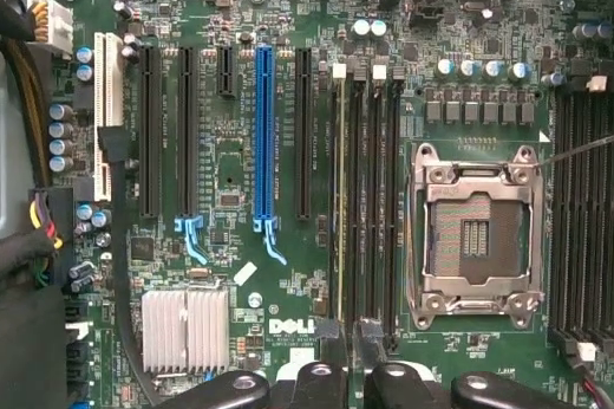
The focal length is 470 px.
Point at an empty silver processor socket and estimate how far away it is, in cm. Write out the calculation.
Position in the image: (475, 232)
Opposite edges: (474, 313), (476, 162)
Size in the image = sqrt((476 - 474)^2 + (313 - 162)^2) = 151 px
Physical size ≈ 8.3 cm
Distance = focal length * physical size / size in the image = 470 * 8.3 / 151 = 25.8 cm
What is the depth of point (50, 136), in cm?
24.4
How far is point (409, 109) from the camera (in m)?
0.254
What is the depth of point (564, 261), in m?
0.259
